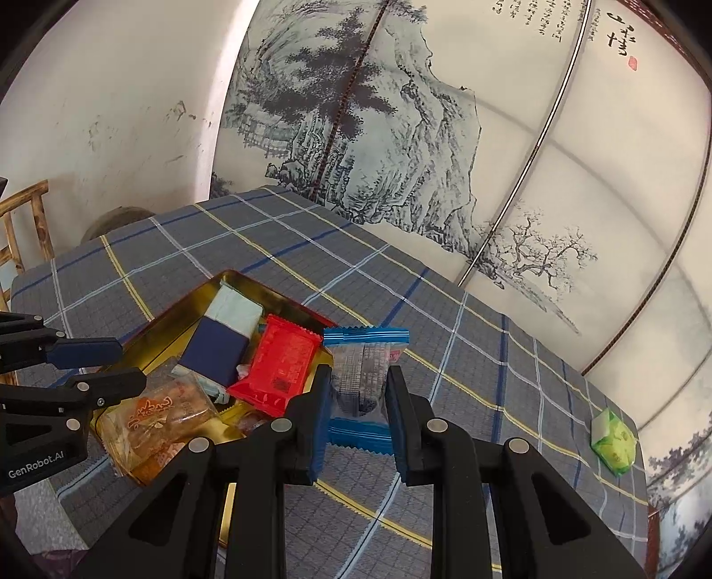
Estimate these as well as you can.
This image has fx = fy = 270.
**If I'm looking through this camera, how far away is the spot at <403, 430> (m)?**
About 0.076 metres from the camera.

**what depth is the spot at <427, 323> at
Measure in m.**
It's roughly 0.439 metres from the lens.

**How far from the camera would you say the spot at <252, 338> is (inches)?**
That's 10.5 inches.

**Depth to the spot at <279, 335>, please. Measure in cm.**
Depth: 25.8 centimetres.

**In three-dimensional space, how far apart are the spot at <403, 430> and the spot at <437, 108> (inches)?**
Around 27.6 inches.

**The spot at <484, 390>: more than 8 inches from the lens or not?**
Yes.

